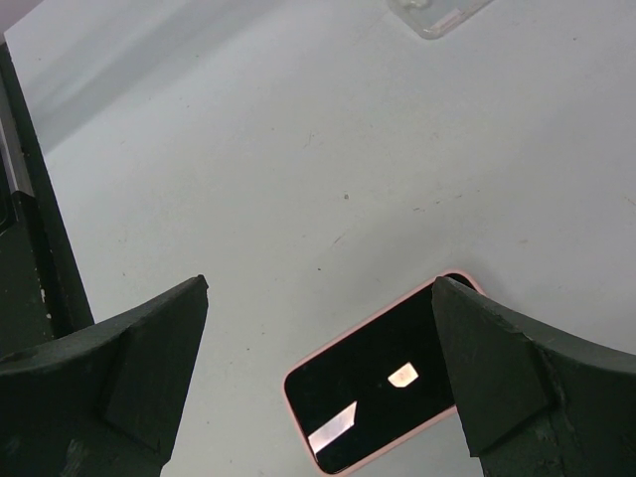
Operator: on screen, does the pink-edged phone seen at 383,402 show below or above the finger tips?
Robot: below
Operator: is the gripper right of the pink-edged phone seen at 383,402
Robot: no
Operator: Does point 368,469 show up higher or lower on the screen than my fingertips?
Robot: lower
